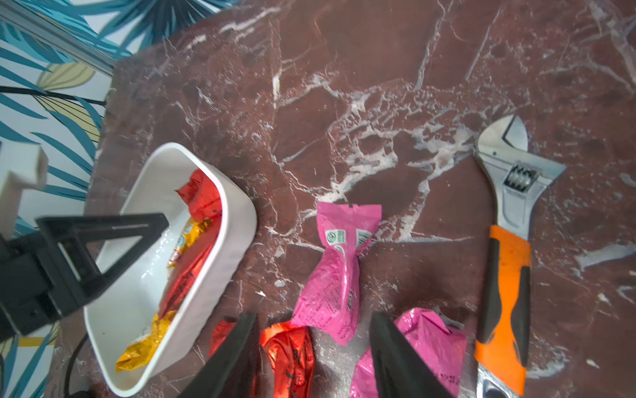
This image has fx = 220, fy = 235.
Input: If this photo were placed immediately to the left of another photo, would the whole wrench at pixel column 505, row 276 be closer to the join than to this photo's outer edge?
Output: yes
Input: From the camera's perspective, if the gripper moves sideways to knock the whole wrench at pixel column 505, row 276 aside, is the gripper side closest to the whole wrench at pixel column 505, row 276 its right or left?
Output: right
